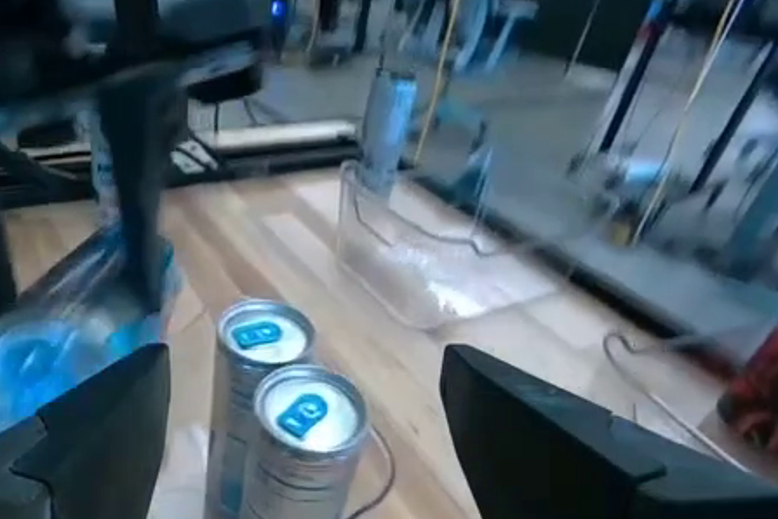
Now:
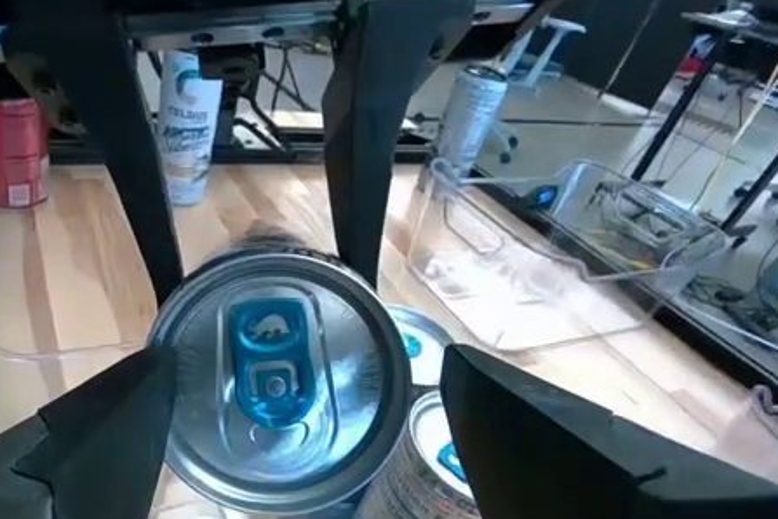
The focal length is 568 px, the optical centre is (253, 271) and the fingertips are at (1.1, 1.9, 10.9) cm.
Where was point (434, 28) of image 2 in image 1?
[148, 101]
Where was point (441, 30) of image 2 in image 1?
[157, 99]
